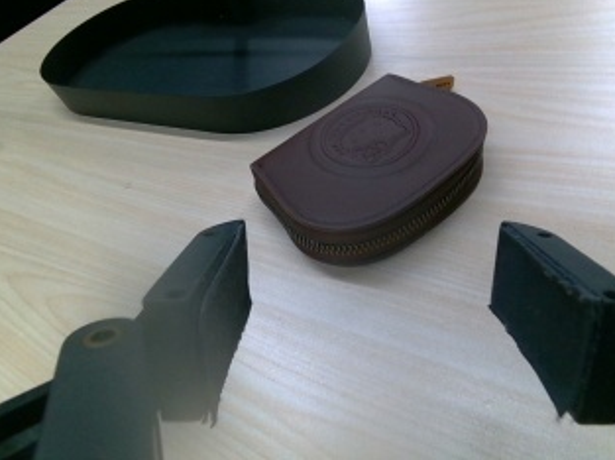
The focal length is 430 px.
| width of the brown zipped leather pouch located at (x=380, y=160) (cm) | 10.7 |
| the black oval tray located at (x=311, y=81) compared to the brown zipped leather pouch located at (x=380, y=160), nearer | brown zipped leather pouch |
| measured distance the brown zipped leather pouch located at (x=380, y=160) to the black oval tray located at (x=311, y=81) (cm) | 9.5 |
